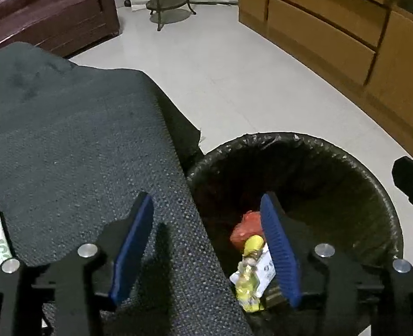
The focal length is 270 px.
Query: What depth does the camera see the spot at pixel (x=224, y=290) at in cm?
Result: 11.7cm
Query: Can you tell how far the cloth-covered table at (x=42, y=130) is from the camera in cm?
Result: 18.8cm
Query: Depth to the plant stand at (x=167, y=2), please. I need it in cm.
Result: 152.0cm
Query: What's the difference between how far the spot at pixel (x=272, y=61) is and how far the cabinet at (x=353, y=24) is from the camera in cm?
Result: 43.3cm
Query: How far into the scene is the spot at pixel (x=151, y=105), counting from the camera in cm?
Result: 19.9cm
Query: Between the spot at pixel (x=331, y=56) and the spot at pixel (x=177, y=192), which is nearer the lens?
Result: the spot at pixel (x=177, y=192)
